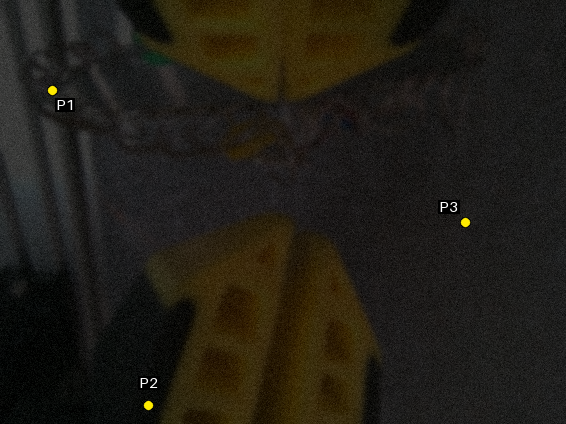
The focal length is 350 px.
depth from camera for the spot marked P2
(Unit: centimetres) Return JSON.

{"estimate_cm": 6.1}

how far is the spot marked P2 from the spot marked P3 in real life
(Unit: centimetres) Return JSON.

{"estimate_cm": 27.1}

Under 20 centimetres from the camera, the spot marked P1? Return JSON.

{"estimate": true}

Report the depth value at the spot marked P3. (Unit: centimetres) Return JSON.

{"estimate_cm": 27.4}

